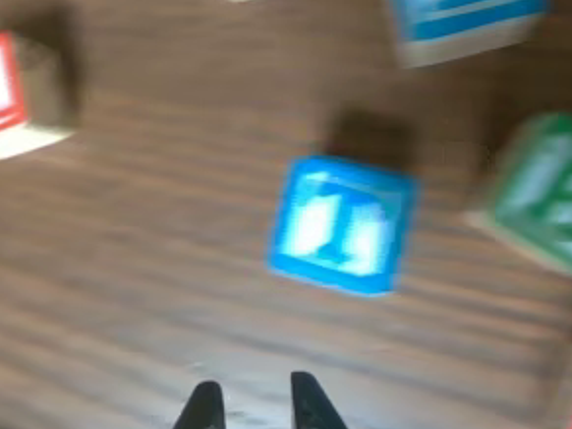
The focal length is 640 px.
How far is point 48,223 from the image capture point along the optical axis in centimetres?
20.9

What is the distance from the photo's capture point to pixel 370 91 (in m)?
0.191

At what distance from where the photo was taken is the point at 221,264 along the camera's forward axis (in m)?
0.199

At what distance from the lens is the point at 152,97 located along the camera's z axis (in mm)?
202

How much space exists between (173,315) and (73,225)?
1.78 inches

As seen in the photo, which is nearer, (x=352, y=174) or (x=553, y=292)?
(x=352, y=174)

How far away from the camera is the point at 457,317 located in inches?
7.37

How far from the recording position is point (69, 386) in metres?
0.208

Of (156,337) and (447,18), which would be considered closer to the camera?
(447,18)

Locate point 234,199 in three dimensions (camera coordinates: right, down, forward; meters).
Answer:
(-0.016, -0.005, 0.198)

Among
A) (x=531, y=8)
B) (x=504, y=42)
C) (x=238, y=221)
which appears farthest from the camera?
(x=238, y=221)

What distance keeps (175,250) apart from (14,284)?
59 mm

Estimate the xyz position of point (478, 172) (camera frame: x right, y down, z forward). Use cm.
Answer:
(5.4, -1.2, 18.6)

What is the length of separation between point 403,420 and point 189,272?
0.254 feet

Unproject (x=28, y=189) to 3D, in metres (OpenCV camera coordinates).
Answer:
(-0.087, -0.008, 0.210)

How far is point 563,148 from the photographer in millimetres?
153

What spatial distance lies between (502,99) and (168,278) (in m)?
0.113

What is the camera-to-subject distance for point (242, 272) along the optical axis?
7.78 inches

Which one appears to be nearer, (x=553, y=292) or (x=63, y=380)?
(x=553, y=292)

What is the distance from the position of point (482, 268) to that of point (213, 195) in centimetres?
8.2

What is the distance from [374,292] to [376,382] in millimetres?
43

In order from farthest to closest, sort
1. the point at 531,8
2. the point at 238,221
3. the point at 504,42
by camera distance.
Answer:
the point at 238,221
the point at 504,42
the point at 531,8

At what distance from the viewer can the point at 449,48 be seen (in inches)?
6.65
